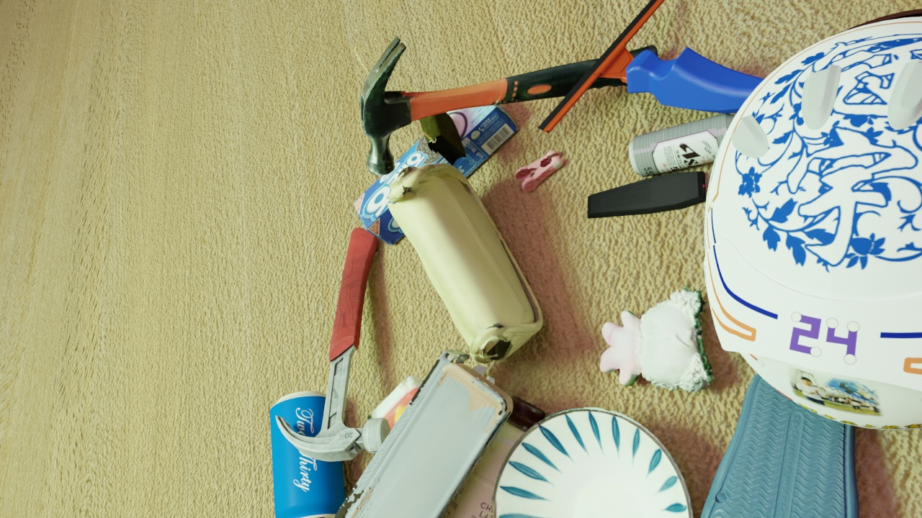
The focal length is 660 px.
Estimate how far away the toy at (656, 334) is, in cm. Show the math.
Edge pixels: (599, 365), (710, 366)
Physical size ≈ 10.3 cm
Apparent size = √((710 − 599)² + (366 − 365)²) = 111 px
Distance = focal length × physical size / apparent size = 660 × 10.3 / 111 = 61.2 cm
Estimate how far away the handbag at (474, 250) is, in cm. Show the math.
Edge pixels: (407, 167), (512, 354)
Physical size ≈ 22.6 cm
Apparent size = √((512 − 407)² + (354 − 167)²) = 214 px
Distance = focal length × physical size / apparent size = 660 × 22.6 / 214 = 69.7 cm
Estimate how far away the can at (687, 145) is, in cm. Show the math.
Edge pixels: (628, 146), (731, 120)
Physical size ≈ 10.7 cm
Apparent size = √((731 − 628)² + (146 − 120)²) = 106 px
Distance = focal length × physical size / apparent size = 660 × 10.7 / 106 = 66.6 cm
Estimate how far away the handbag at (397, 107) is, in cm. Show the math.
Edge pixels: (398, 38), (379, 175)
Physical size ≈ 15.2 cm
Apparent size = √((398 − 379)² + (175 − 38)²) = 138 px
Distance = focal length × physical size / apparent size = 660 × 15.2 / 138 = 72.7 cm
